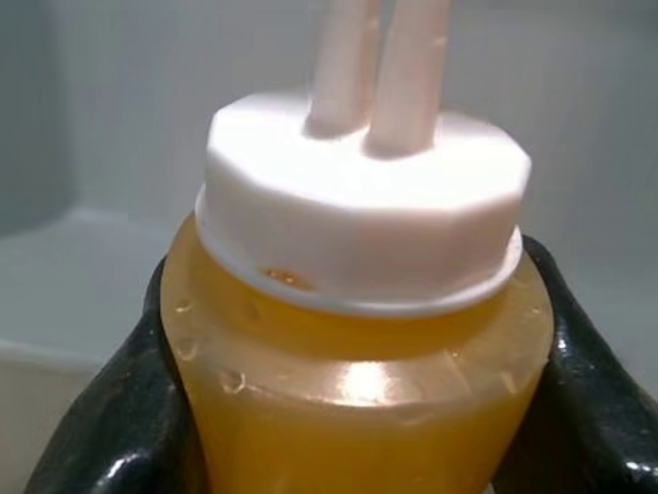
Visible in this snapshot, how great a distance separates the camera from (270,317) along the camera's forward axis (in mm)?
58

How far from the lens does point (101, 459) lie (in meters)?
0.054

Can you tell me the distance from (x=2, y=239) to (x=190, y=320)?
143mm

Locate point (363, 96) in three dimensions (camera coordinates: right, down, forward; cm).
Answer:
(0.4, -1.6, 6.1)

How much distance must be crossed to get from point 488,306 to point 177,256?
36 millimetres

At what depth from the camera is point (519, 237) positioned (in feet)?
0.222

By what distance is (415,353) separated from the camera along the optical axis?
5.7 cm

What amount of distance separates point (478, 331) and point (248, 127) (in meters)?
0.034

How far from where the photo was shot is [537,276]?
0.070m

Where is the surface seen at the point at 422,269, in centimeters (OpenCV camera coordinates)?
(0.9, 0.2, 5.6)

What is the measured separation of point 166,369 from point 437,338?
0.029 meters

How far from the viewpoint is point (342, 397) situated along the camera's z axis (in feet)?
0.176

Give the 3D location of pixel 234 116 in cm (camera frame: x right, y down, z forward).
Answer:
(-1.1, -1.5, 6.4)

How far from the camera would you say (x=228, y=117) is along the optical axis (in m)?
0.064

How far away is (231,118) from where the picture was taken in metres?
0.064

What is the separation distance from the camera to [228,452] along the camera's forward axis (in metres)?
0.060

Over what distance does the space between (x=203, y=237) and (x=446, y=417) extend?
32 mm

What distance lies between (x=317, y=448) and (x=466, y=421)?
0.60 inches
